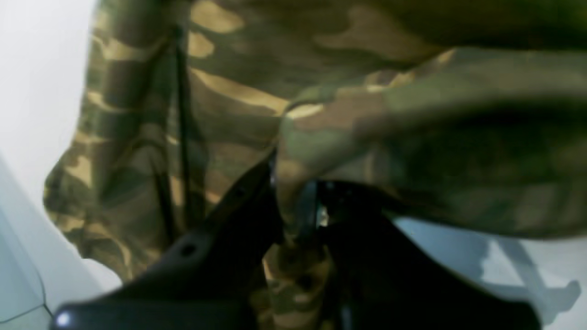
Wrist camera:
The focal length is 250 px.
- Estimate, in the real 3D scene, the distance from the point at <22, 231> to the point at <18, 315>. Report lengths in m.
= 0.109
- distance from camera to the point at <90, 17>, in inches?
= 7.2
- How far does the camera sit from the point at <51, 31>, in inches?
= 8.4
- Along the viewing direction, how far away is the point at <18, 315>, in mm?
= 315
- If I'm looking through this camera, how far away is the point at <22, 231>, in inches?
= 12.9
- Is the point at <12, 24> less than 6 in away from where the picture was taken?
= no
